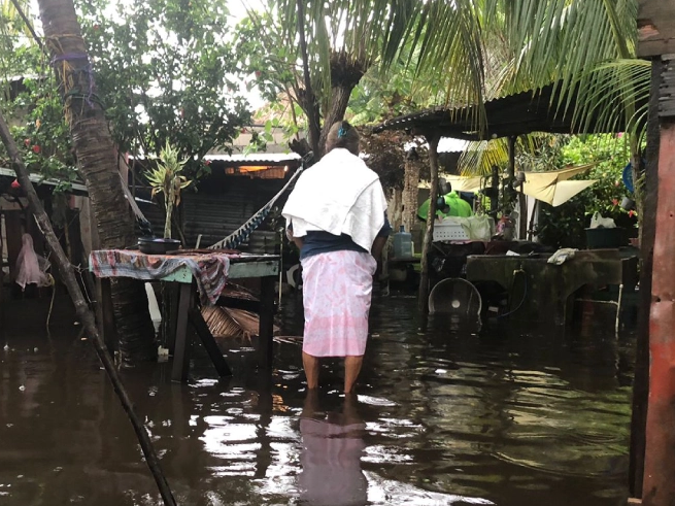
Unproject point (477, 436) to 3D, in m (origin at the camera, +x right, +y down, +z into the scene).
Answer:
(0.75, 0.99, 4.25)

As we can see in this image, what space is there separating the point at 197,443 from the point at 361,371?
7.77 ft

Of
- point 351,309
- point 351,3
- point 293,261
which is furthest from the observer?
point 293,261

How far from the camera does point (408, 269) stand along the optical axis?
48.0 feet

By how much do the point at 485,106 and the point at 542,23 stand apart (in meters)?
3.17

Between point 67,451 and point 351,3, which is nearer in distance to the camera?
point 67,451

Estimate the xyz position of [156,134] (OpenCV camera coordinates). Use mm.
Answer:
(-2165, -1410, 9384)

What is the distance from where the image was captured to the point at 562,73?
6670 mm

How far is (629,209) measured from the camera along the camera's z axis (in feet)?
38.4

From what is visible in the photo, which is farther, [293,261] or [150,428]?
[293,261]

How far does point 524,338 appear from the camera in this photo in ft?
27.3

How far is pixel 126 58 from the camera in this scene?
353 inches

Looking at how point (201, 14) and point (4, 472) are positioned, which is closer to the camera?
point (4, 472)

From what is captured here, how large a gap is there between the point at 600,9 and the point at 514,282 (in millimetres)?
4453

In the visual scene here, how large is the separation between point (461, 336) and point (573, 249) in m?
2.11

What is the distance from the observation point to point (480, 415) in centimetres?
476

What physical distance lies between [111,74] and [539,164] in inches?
429

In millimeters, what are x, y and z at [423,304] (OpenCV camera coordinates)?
(1090, 667, 10207)

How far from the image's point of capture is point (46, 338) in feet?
26.6

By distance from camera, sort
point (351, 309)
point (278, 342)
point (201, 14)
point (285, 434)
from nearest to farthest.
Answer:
1. point (285, 434)
2. point (351, 309)
3. point (278, 342)
4. point (201, 14)

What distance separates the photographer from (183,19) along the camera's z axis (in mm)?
9132

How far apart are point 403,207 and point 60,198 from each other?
8322 mm

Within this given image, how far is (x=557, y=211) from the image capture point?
13.1m
